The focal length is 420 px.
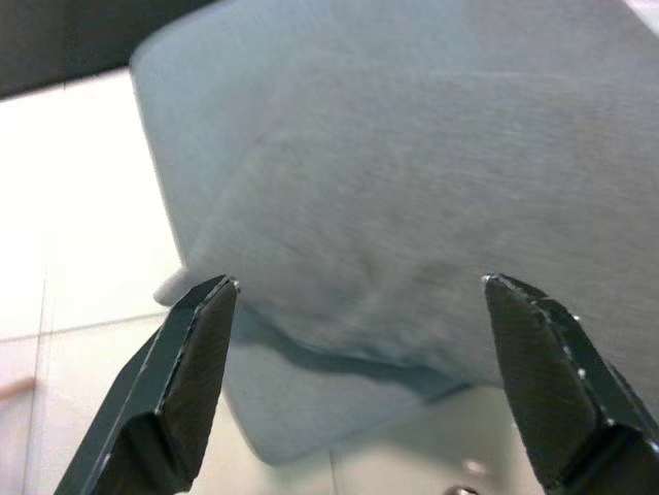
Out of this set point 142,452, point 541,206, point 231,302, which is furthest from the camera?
point 541,206

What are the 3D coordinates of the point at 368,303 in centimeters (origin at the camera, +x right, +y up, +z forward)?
(1.8, -2.9, 22.1)

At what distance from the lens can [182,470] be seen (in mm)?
76

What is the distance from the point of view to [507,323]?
0.320ft

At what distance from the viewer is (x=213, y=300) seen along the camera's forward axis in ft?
0.313

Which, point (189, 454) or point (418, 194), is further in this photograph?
point (418, 194)

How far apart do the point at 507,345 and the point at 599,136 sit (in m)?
0.182

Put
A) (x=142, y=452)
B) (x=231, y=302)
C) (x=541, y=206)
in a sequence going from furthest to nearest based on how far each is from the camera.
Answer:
(x=541, y=206) > (x=231, y=302) > (x=142, y=452)

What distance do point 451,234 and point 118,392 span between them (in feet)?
0.564

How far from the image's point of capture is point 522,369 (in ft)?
0.297

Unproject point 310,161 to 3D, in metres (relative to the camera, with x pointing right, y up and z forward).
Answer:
(-0.013, 0.049, 0.238)

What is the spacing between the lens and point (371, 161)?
23.1cm

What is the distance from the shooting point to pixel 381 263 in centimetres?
21.4

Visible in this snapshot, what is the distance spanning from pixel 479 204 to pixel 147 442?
18.5 centimetres

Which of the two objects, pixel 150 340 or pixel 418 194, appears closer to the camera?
pixel 150 340

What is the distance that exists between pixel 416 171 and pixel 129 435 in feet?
0.622

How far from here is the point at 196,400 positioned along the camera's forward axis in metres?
0.082

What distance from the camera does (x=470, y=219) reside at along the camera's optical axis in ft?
0.689

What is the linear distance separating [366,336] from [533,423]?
14.7cm

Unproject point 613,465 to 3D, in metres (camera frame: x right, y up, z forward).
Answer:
(0.046, -0.035, 0.068)

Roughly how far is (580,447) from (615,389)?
0.011 m

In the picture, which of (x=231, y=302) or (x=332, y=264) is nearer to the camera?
(x=231, y=302)

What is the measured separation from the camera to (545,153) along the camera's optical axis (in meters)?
0.219
